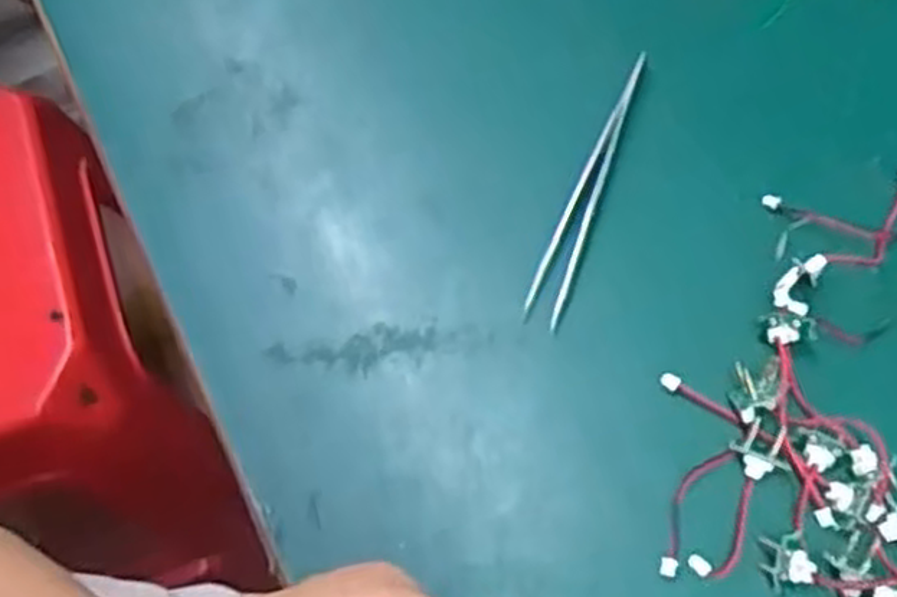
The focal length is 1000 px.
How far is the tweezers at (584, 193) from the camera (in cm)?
33.0
